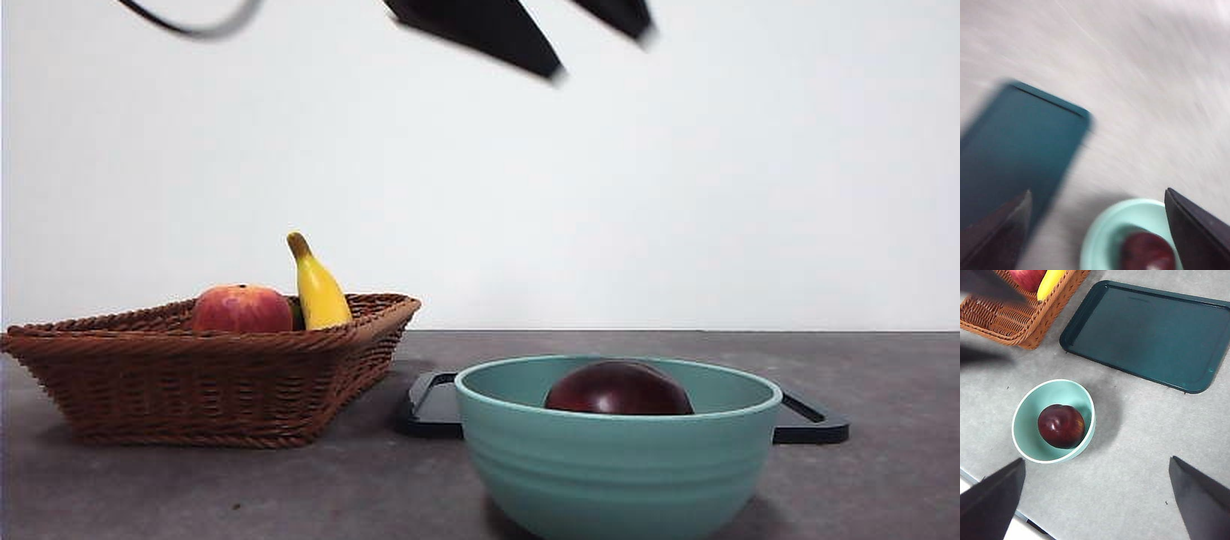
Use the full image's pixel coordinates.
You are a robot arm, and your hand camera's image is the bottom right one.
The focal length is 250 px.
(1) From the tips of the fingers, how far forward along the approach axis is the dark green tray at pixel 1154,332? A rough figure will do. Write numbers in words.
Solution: Thirty-two centimetres.
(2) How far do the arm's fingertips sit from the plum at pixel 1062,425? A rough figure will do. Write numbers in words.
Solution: Twenty-one centimetres.
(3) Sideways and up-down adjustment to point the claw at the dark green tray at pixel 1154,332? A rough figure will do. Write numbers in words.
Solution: Right: nine centimetres and up: three centimetres.
